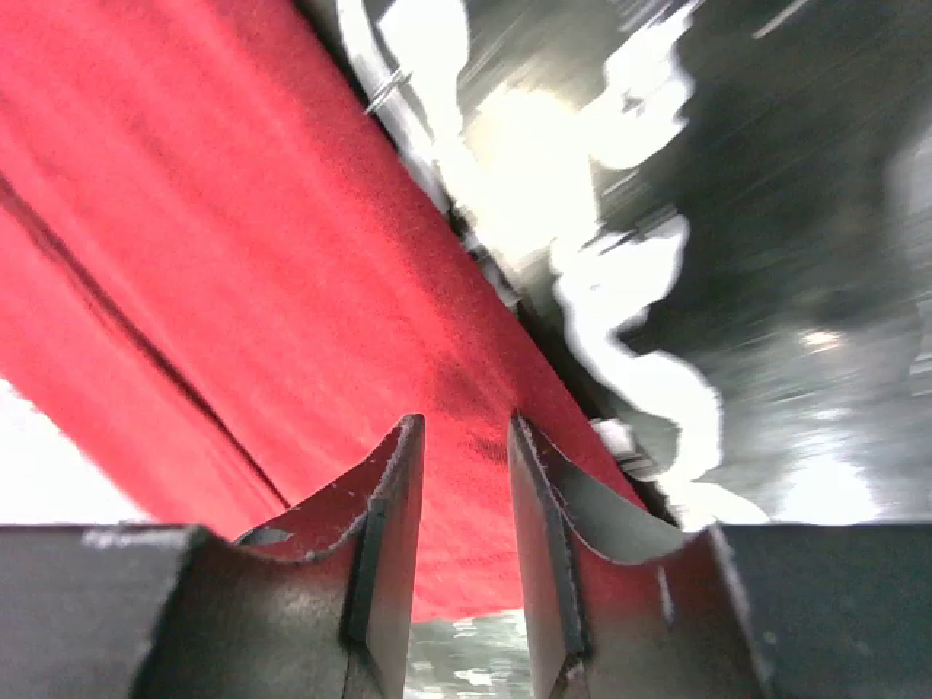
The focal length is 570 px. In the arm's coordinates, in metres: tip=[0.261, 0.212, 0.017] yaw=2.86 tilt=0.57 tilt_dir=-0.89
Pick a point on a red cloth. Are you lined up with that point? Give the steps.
Red cloth: at (238, 291)
Where the gripper would land: (467, 427)
Error right in the image ≈ -0.067 m
Error up in the image ≈ 0.029 m
Image right, in the arm's axes = (cos(yaw), sin(yaw)) = (cos(2.86), sin(2.86)) = (-0.961, 0.278)
Image up, in the arm's axes = (-sin(yaw), cos(yaw)) = (-0.278, -0.961)
Move = error right × image right + error up × image up = -0.067 × (-0.961, 0.278) + 0.029 × (-0.278, -0.961) = (0.056, -0.046) m
New position = tip + move = (0.261, 0.212) + (0.056, -0.046) = (0.317, 0.166) m
Distance to move = √(0.056² + (-0.046)²) = 0.072 m
Lined up (within 0.02 m)? 0.072 ≥ 0.02, so no
